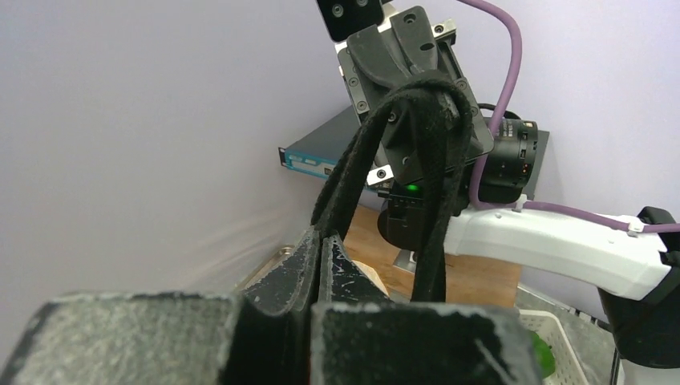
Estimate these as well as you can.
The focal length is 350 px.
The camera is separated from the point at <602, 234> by 30 cm.
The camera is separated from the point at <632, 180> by 63 cm.
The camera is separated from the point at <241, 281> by 80 cm.
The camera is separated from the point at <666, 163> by 59 cm.
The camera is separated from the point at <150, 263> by 61 cm.
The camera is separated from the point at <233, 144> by 65 cm.
